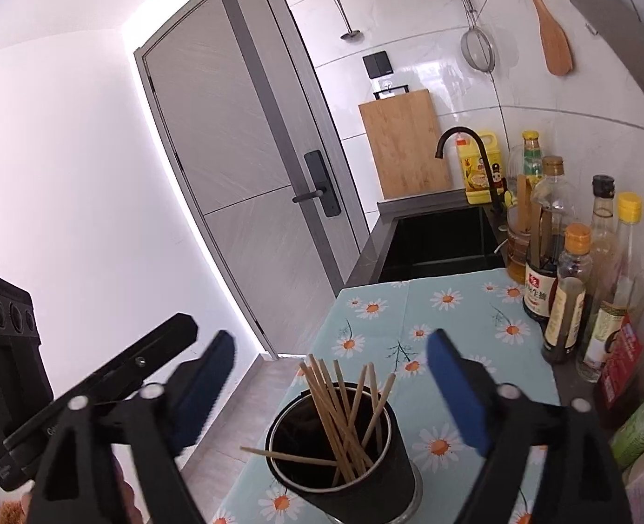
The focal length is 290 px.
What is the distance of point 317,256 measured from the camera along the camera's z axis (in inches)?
52.10

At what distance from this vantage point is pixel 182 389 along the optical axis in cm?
7.6

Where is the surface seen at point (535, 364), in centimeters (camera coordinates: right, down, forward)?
(30.3, 14.6, 30.3)

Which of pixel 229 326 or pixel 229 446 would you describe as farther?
pixel 229 326

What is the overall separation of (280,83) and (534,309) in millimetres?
1098

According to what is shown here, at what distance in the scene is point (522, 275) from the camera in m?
0.445

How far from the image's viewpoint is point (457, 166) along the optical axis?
870 millimetres

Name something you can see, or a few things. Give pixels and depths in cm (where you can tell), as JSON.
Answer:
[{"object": "daisy-print cloth", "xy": [448, 323]}, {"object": "black cylindrical holder", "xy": [355, 487], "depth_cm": 14.5}, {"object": "black sink", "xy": [443, 244], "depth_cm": 95.1}]

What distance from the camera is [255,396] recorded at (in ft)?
5.284

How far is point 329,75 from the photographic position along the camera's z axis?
0.867 m

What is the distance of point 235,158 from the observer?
3.979 ft

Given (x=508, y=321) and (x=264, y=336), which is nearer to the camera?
(x=508, y=321)

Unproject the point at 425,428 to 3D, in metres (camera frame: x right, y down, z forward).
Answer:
(0.131, 0.214, 0.304)

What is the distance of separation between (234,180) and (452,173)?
95.6cm

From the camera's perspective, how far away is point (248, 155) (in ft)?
3.881

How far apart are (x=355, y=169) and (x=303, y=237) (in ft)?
1.336

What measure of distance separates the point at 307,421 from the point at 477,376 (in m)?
0.192

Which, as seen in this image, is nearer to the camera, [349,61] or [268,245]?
[349,61]
